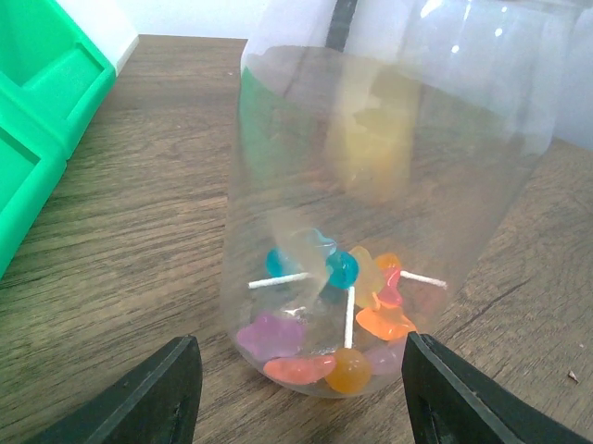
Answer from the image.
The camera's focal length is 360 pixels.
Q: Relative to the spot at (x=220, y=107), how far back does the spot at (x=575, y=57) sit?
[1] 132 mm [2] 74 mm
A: 1
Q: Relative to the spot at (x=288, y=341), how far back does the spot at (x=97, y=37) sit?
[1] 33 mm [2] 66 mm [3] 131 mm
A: 3
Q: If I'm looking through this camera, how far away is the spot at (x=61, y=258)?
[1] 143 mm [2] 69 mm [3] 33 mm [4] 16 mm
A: 1
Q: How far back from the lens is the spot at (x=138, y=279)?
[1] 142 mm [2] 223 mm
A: 1
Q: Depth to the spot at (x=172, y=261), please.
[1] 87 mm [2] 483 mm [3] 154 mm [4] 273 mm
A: 3
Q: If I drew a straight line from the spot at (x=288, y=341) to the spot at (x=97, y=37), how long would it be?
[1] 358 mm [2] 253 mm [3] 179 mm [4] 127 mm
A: 2
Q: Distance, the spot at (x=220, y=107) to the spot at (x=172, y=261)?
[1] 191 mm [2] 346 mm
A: 1
